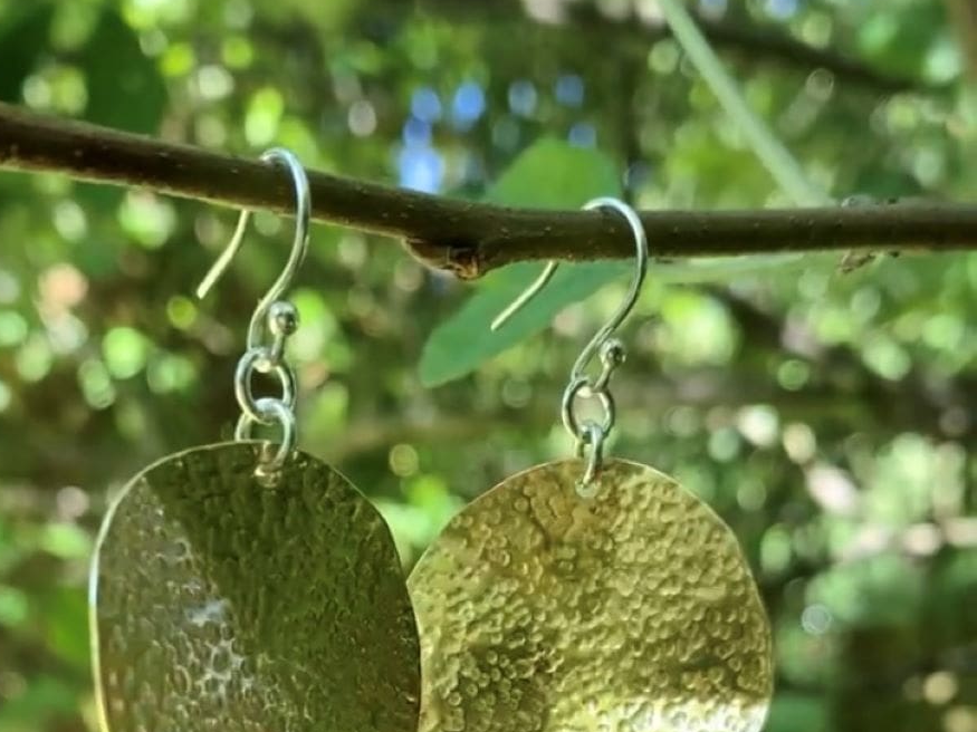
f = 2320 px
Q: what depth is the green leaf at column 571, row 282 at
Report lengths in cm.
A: 23.9 cm
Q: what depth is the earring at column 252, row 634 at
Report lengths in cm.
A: 20.6 cm
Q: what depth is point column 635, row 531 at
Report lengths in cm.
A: 22.8 cm
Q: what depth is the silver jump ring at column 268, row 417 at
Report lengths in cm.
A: 20.6 cm
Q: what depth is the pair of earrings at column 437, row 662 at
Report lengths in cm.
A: 22.6 cm
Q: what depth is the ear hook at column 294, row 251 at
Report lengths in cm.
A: 19.5 cm
